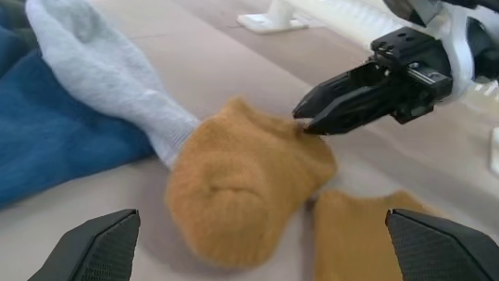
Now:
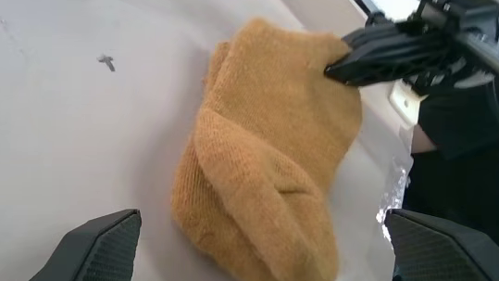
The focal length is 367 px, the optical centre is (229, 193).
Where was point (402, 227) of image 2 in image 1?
on the gripper
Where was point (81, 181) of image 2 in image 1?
out of view
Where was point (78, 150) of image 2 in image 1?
out of view
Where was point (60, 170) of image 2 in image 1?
out of view
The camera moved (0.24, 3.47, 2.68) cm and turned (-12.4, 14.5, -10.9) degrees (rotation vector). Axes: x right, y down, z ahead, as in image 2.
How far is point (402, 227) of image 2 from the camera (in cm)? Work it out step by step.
In image 1: it moves with the camera, so can't triangulate
Depth ≈ 9.0 cm
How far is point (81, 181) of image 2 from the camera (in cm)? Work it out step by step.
In image 1: out of view, so can't triangulate
Depth ≈ 11.8 cm
